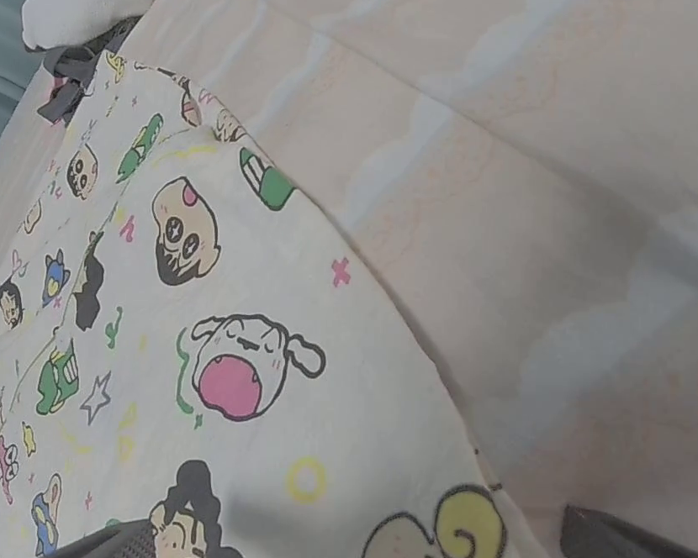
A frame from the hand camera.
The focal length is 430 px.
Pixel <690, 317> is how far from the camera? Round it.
Depth: 3 inches.
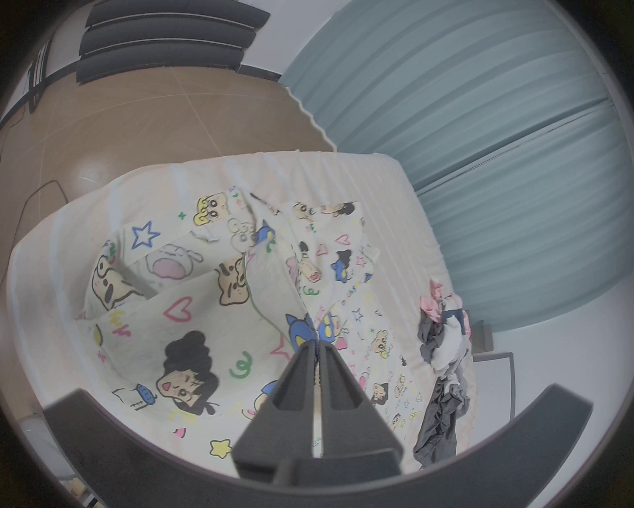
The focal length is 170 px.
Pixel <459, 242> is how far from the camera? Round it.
Depth: 44 inches.
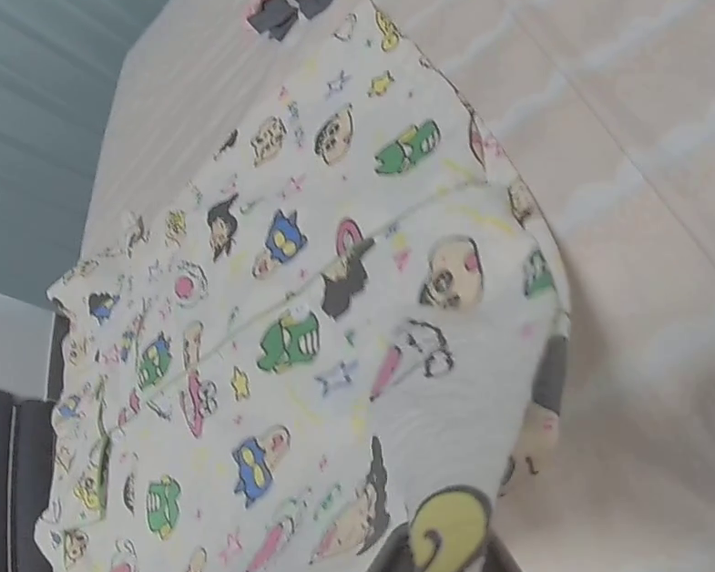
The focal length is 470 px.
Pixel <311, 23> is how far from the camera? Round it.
Depth: 18 inches.
